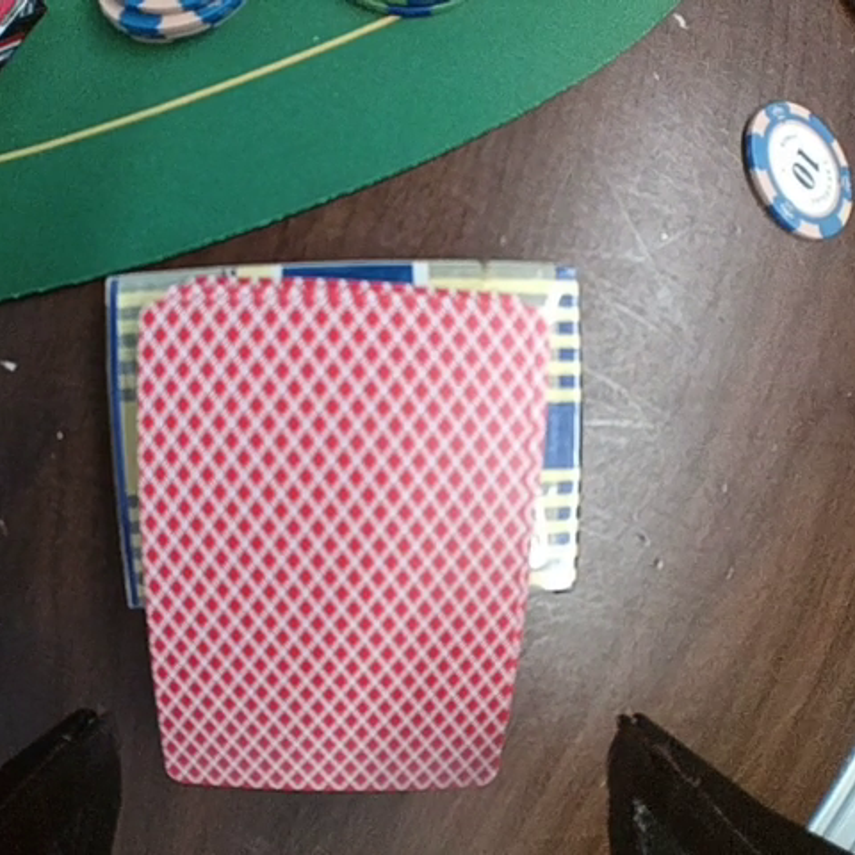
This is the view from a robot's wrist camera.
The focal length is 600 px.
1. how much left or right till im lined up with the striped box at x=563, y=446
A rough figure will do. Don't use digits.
four centimetres to the right
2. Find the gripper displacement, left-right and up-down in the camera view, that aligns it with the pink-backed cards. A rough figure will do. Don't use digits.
zero centimetres to the left / four centimetres up
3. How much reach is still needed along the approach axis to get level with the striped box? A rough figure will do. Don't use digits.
four centimetres
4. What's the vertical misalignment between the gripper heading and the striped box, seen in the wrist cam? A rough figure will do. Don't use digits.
four centimetres up
